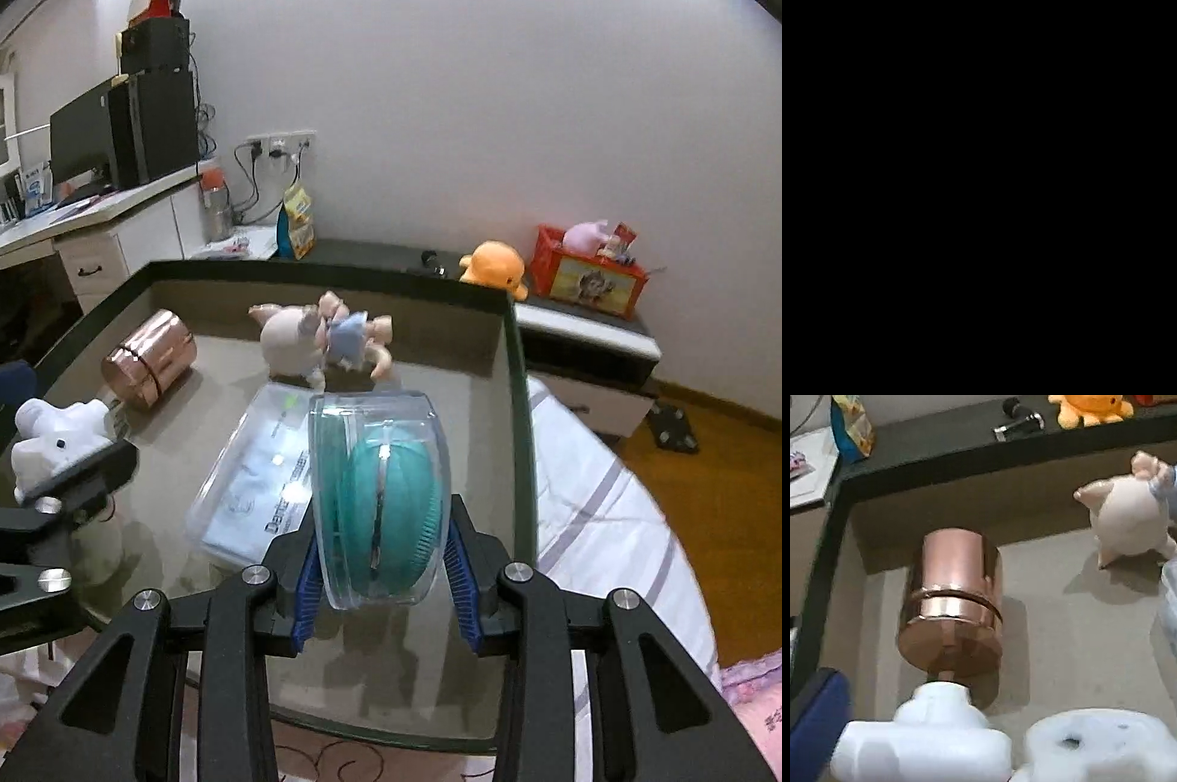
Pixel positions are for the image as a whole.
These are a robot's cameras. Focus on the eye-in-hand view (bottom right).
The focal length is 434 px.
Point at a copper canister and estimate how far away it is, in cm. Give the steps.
Pixel: (953, 604)
Edges: (903, 602), (1000, 602)
Apparent size = 1000 - 903 = 97 px
Actual size ~ 4.1 cm
Distance from the camera = focal length * actual size / apparent size = 434 * 4.1 / 97 = 18.3 cm
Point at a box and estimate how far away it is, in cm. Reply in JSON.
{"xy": [812, 593], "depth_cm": 17.2}
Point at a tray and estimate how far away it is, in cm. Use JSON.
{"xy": [1079, 600], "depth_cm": 21.5}
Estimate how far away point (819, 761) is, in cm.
8.8
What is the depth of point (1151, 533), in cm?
20.4
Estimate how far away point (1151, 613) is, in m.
0.20
